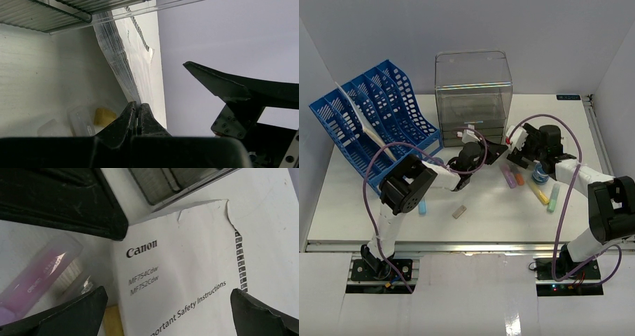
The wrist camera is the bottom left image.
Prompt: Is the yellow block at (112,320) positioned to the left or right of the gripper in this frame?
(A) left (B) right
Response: A

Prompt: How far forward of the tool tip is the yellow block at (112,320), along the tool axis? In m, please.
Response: 0.011 m

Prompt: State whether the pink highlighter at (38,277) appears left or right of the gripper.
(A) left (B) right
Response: A

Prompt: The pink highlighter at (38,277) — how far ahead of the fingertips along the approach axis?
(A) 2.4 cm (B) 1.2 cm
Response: A

